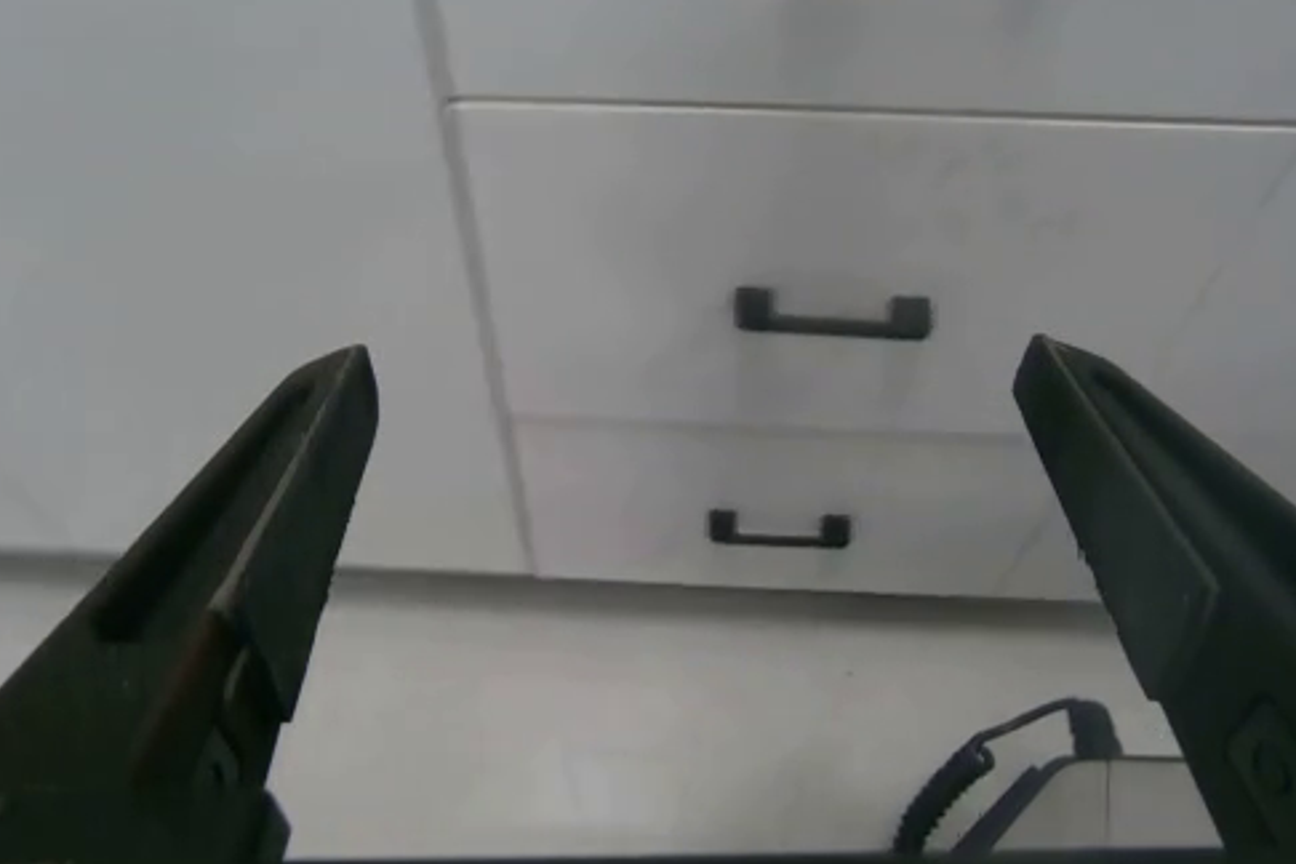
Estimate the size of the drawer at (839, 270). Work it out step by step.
Physical size ≈ 36.6 cm
Edges: (487, 259), (1204, 283)
Size in pixels = √((1204 - 487)² + (283 - 259)²) = 717 px
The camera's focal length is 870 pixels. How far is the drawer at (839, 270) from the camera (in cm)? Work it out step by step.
Distance = focal length × physical size / size in pixels = 870 × 36.6 / 717 = 44.4 cm
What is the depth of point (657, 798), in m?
0.706
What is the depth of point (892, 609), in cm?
79.9
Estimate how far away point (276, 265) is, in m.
0.437
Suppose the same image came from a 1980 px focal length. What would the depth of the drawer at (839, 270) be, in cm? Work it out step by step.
Distance = focal length × physical size / size in pixels = 1980 × 36.6 / 717 = 101.1 cm
